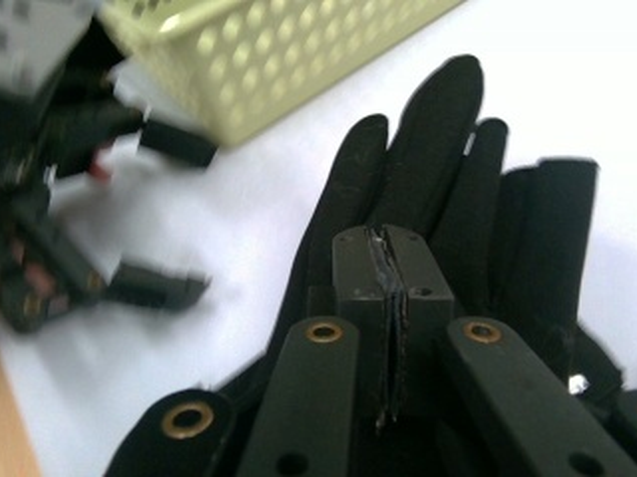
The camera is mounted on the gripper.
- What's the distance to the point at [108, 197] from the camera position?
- 267 mm
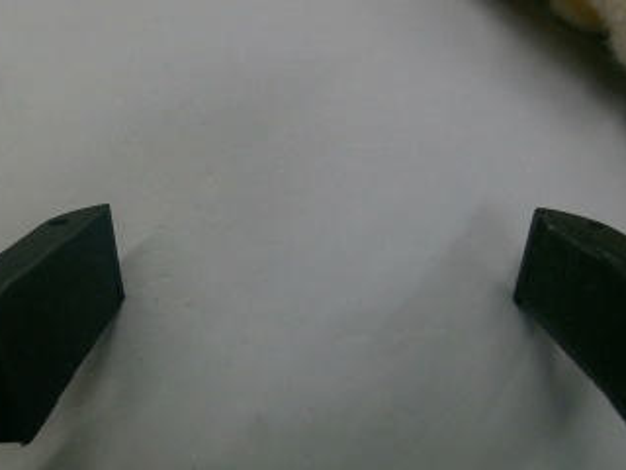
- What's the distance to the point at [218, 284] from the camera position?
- 98 mm
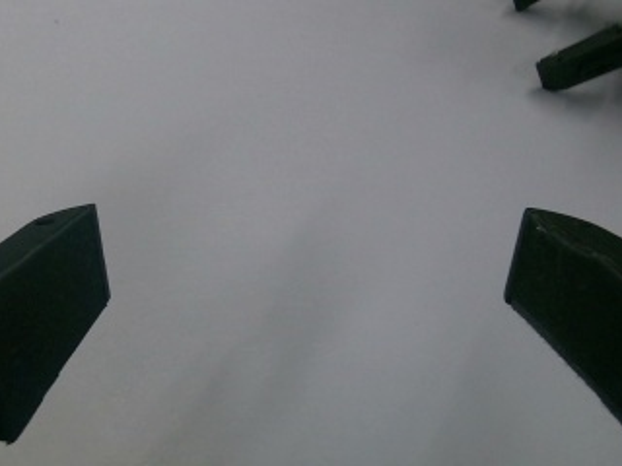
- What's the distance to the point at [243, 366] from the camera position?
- 167 mm
